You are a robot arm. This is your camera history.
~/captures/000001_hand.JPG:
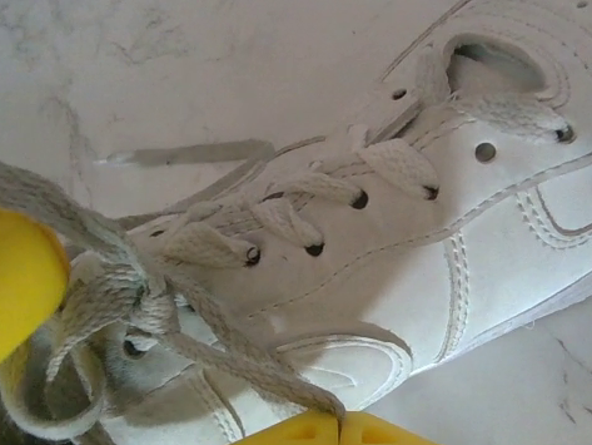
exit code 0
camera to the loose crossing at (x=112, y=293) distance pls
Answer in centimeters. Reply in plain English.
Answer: I'd say 8.5 centimetres.
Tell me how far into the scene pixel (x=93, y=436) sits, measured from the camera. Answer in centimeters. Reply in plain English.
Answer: 10.3 centimetres from the camera.
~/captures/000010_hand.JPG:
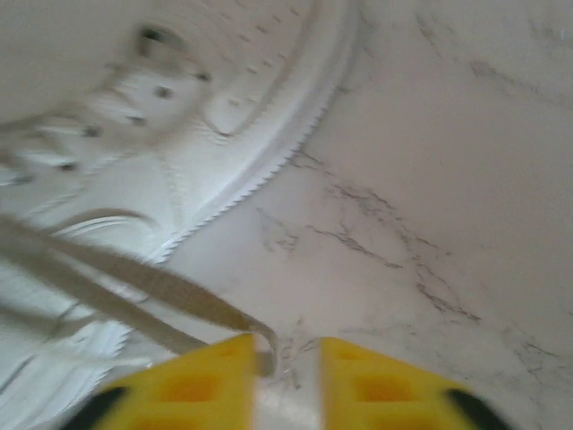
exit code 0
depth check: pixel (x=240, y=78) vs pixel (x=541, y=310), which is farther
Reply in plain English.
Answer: I'd go with pixel (x=541, y=310).
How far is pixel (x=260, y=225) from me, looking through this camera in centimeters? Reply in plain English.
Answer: 17.9 centimetres, roughly.
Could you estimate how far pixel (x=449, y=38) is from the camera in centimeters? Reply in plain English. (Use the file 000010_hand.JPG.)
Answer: Close to 16.4 centimetres.
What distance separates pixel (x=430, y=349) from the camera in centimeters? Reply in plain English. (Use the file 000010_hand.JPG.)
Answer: Maybe 15.6 centimetres.
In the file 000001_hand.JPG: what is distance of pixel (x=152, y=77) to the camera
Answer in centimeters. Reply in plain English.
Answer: Roughly 29.8 centimetres.
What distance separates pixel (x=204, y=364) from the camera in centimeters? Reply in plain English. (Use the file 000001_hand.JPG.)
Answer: That's 9.1 centimetres.
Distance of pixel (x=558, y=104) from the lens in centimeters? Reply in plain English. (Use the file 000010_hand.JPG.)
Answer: About 15.2 centimetres.
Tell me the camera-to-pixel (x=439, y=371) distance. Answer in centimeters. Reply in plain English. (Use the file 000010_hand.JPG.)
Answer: Roughly 15.5 centimetres.
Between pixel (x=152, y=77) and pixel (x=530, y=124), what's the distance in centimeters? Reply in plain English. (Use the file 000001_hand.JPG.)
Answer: 25.3 centimetres or so.
